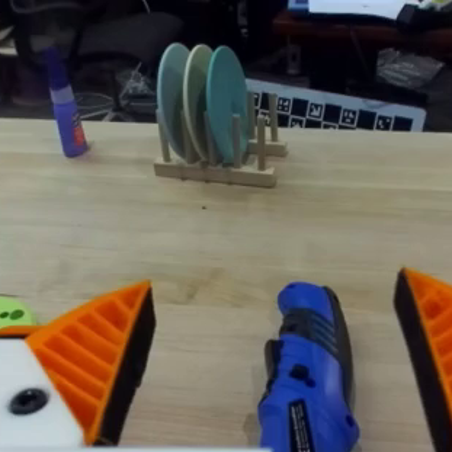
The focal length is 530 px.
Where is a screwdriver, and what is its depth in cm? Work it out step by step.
Pixel: (304, 393)
Opposite edges: (258, 408), (352, 399)
Size in pixels = √((352 - 258)² + (408 - 399)²) = 94 px
Real size ≈ 5.5 cm
Depth = focal length · real size / size in pixels = 530 · 5.5 / 94 = 31.0 cm
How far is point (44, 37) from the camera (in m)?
1.977
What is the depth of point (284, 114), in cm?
161.4
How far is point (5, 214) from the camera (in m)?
0.509
